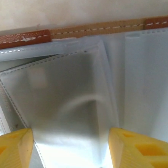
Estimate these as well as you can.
Q: hand lined up w/ the credit cards at (62, 103) to within 1.1 centimetres?
A: No
